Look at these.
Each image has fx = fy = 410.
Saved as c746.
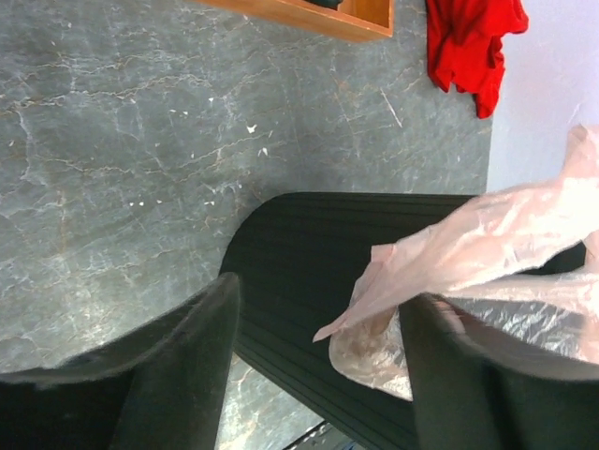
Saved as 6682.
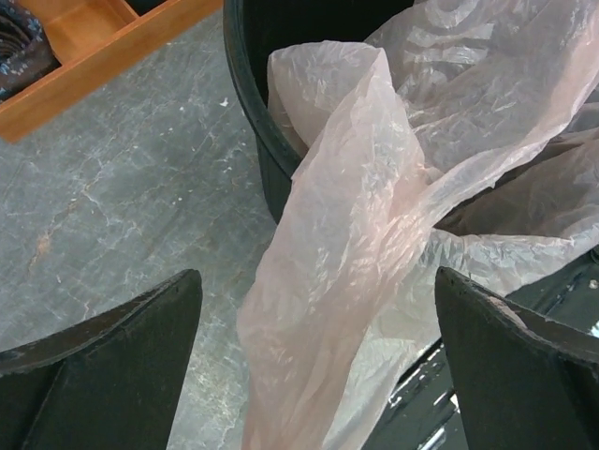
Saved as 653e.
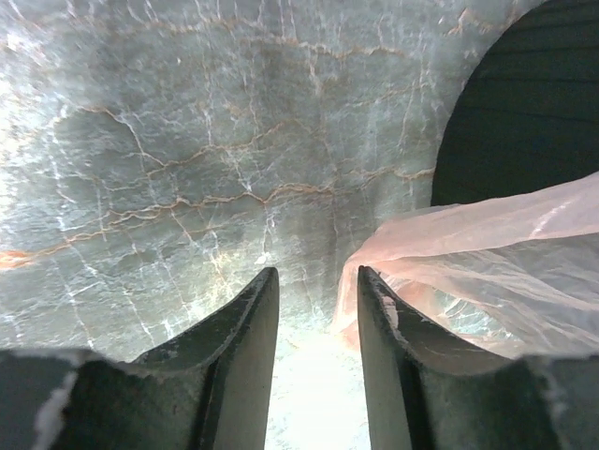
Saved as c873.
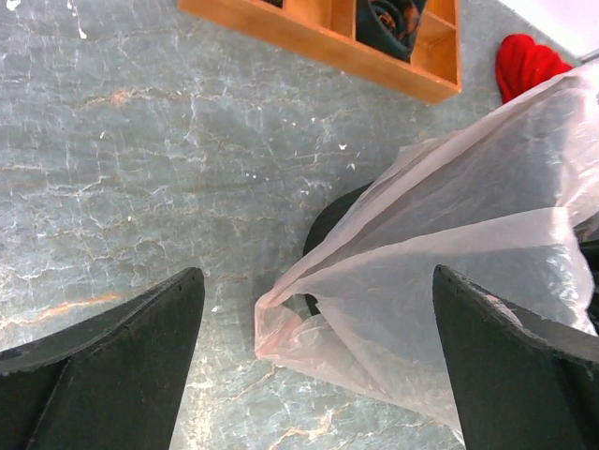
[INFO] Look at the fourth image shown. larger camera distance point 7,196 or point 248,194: point 248,194
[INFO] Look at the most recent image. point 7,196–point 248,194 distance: 188 millimetres
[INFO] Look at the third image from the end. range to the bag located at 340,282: 149 millimetres
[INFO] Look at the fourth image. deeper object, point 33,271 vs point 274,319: point 274,319
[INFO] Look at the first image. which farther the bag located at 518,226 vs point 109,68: point 109,68
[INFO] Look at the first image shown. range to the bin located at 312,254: 291 millimetres
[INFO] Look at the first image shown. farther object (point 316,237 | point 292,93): point 292,93
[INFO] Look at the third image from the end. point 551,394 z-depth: 70 millimetres
